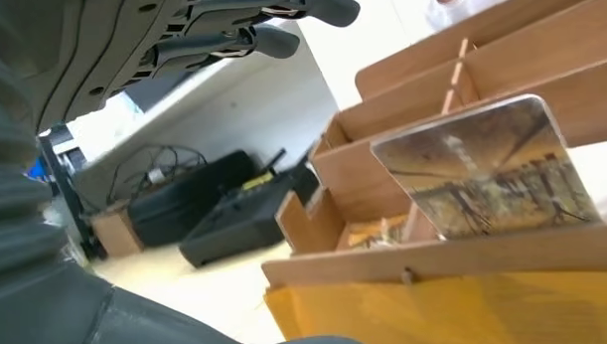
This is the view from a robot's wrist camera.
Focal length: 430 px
What's the depth of point (604, 267) in this frame (centimeters)?
Around 10.8 centimeters.
camera to point (552, 293) distance pls
I need it in centimeters.
Around 12.2 centimeters.
Quick one: depth of point (504, 231) (centimeters)?
The depth is 12.6 centimeters.
Let me know whether point (477, 301) is farther from the camera than 30 centimeters.
No
Which one is closer to the lens, point (581, 48) or point (505, 253), in this image?
Going with point (505, 253).
